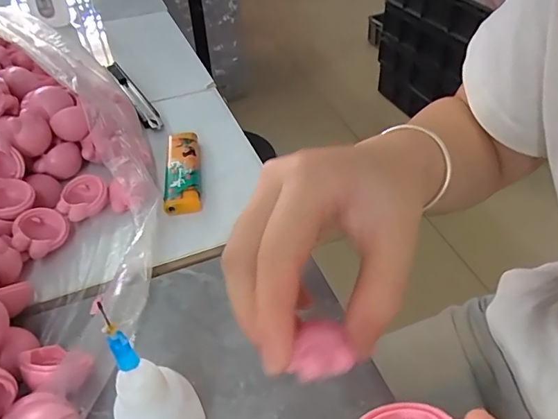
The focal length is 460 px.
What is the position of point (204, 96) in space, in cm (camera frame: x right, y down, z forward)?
(-6.6, -9.9, 40.2)

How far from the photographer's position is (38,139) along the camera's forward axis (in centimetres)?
30.0

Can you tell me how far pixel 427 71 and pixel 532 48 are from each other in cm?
156.7

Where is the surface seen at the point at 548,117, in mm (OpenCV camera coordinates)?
(162, -55, 284)

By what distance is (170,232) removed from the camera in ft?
0.930

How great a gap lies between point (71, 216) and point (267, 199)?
0.152 meters

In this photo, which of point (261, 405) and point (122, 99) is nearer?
point (261, 405)

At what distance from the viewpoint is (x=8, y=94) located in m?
0.309

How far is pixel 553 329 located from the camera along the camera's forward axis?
0.354m

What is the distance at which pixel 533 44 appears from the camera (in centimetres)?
28.1

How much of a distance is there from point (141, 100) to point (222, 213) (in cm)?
14.8

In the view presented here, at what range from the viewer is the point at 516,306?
38.9cm

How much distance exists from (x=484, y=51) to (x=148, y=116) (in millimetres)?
258

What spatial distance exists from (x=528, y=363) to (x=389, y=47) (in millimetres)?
1644

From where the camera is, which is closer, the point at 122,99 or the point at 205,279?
the point at 205,279

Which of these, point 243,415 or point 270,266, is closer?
point 270,266

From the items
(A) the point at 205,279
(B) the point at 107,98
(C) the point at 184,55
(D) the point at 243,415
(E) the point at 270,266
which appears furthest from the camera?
(C) the point at 184,55

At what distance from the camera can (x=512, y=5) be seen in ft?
1.026

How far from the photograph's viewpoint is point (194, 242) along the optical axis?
0.280 m

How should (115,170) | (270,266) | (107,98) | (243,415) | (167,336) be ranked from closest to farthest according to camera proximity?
(270,266) < (243,415) < (167,336) < (115,170) < (107,98)

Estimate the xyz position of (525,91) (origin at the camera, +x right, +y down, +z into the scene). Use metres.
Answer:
(0.155, -0.074, 0.297)

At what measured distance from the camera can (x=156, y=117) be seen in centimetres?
37.3

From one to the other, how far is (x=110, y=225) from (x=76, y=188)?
0.034 meters
